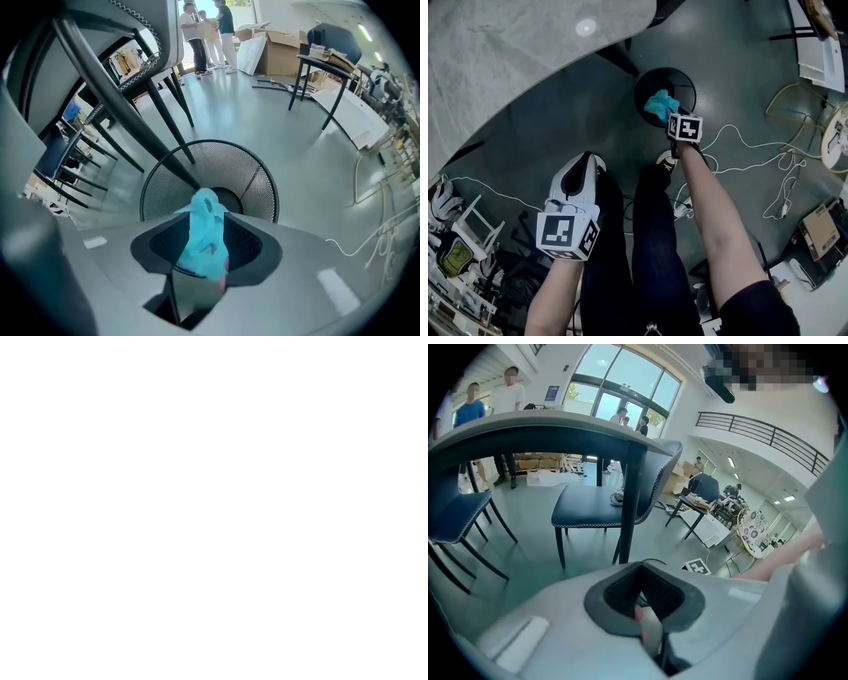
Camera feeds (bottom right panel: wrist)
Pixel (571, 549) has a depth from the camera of 620 mm.
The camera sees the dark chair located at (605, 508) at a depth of 447 mm.
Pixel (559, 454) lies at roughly 1346 mm from the camera.
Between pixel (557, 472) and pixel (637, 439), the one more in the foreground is pixel (637, 439).
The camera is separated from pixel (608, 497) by 534 mm.
